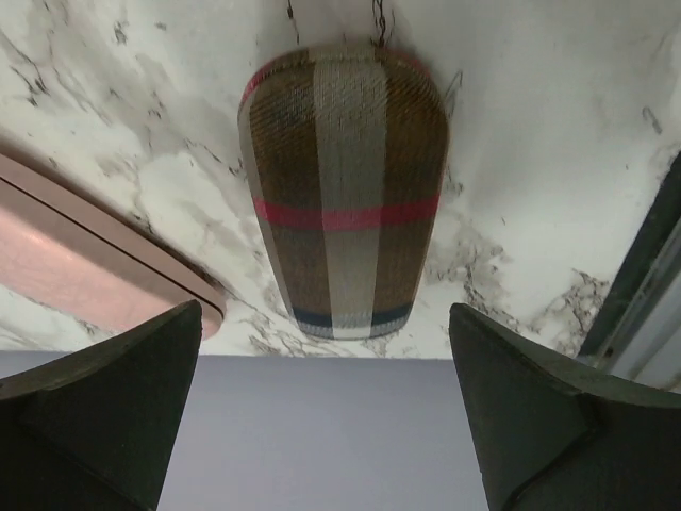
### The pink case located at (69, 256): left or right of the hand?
Left

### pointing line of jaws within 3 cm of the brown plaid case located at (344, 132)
No

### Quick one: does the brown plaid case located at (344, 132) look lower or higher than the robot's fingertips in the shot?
Higher

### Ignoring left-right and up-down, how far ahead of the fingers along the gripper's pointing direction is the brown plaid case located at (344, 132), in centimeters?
1.3 cm

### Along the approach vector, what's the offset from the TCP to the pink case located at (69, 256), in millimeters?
36 mm

